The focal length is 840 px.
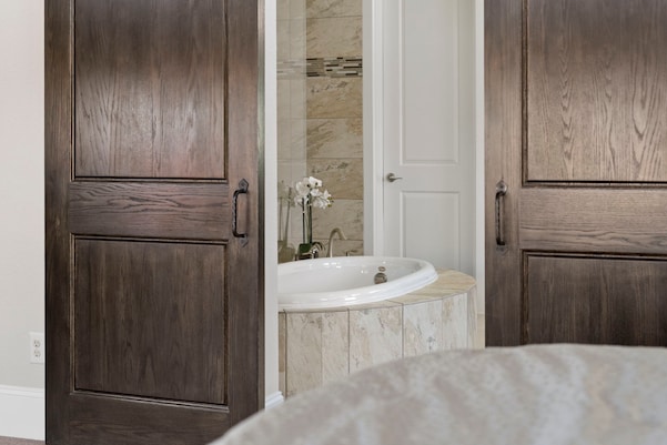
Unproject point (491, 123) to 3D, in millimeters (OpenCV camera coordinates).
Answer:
(512, -321, 2727)

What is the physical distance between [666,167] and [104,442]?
2.23 m

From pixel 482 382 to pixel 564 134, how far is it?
6.60ft

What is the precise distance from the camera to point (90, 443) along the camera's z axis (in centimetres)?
322

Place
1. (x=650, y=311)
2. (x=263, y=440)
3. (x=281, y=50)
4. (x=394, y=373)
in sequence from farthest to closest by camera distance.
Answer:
1. (x=281, y=50)
2. (x=650, y=311)
3. (x=394, y=373)
4. (x=263, y=440)

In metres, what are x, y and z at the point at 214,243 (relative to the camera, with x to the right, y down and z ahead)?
(-0.43, 0.08, 3.02)

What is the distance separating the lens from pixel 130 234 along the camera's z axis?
314 cm

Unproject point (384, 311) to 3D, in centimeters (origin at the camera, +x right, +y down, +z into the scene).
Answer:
(22, 39, 365)

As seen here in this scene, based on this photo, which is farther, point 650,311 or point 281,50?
point 281,50

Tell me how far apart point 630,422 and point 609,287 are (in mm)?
2004

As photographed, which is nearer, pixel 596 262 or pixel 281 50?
pixel 596 262

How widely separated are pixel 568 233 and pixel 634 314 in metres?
0.32

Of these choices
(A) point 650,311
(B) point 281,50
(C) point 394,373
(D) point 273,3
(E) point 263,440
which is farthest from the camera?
(B) point 281,50

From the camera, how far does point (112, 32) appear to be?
3.14 meters

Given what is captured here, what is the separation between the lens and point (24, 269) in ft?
11.1

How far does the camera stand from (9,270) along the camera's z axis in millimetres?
3407

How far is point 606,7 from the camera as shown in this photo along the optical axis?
2611 millimetres

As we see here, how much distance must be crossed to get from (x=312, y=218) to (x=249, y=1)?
10.4ft

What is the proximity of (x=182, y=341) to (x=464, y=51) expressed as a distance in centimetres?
335

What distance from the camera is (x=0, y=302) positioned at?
3.43 m

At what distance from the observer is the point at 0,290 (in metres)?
3.42

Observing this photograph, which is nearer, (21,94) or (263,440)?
(263,440)

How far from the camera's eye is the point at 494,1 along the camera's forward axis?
2714 mm
